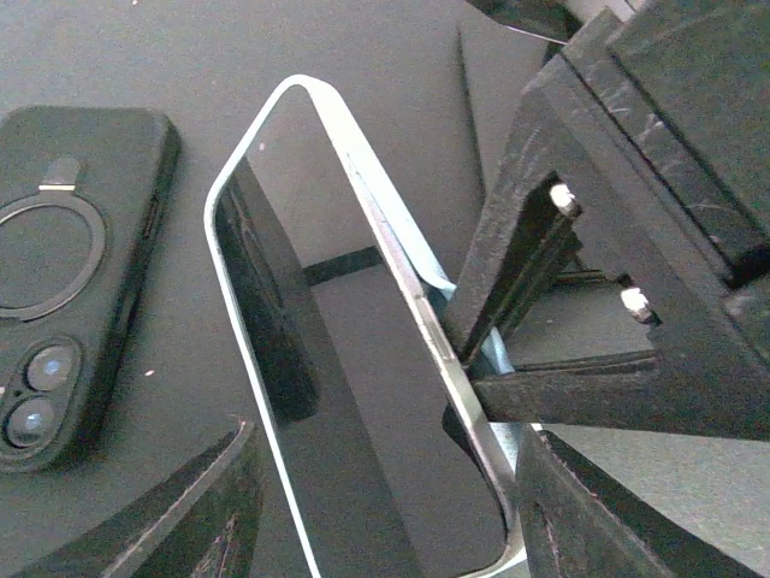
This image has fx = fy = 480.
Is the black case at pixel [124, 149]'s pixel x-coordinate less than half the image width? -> yes
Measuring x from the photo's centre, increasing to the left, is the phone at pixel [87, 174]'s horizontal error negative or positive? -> positive
